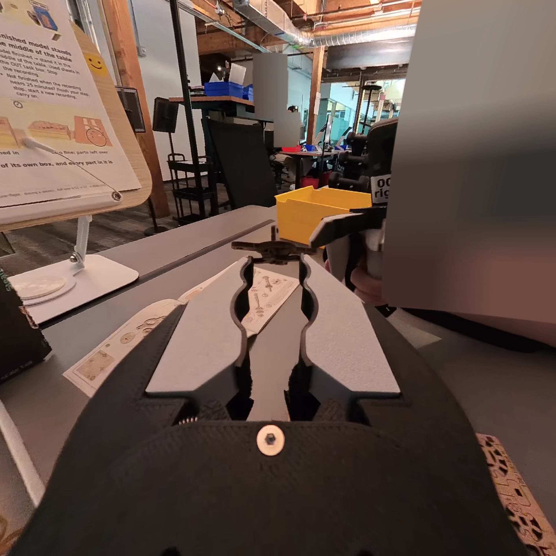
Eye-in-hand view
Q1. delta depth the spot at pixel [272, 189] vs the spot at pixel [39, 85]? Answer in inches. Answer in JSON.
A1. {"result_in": 38.8}

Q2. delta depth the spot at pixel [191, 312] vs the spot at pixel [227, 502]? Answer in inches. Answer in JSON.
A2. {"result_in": 1.9}

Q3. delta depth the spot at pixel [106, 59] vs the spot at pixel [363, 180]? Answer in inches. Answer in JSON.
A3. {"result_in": 93.5}

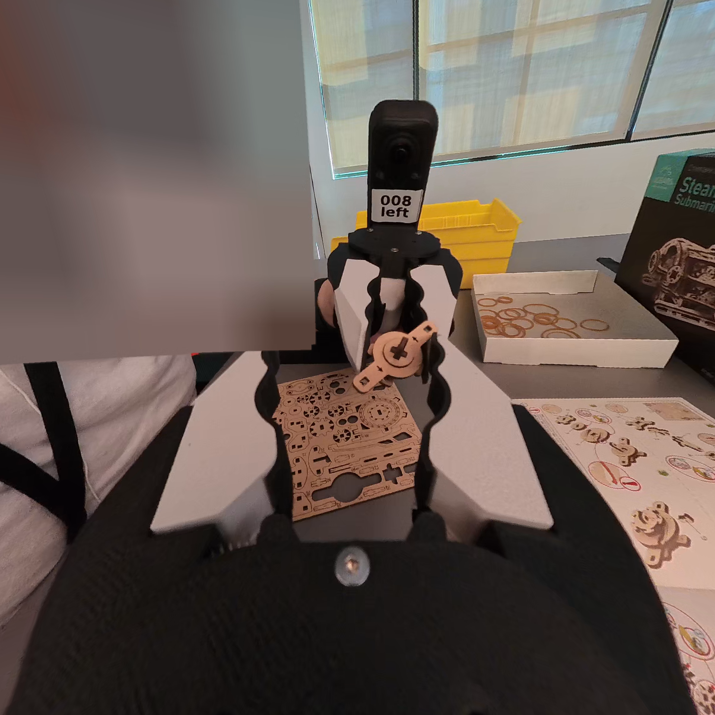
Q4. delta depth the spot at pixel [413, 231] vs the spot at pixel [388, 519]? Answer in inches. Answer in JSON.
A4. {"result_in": 1.6}

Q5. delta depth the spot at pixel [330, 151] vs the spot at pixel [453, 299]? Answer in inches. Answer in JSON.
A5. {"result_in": 89.8}

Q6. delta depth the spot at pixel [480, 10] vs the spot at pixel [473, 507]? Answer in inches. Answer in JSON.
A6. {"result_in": 74.4}

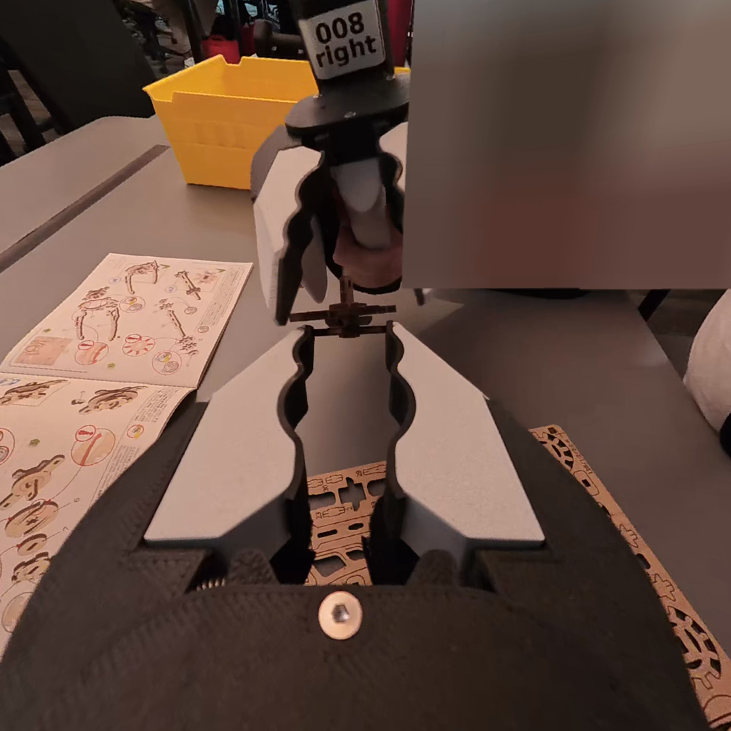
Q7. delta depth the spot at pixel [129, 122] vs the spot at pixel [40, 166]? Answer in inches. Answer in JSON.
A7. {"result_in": 5.4}

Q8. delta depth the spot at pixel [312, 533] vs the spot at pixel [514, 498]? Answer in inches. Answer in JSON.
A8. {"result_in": 4.7}

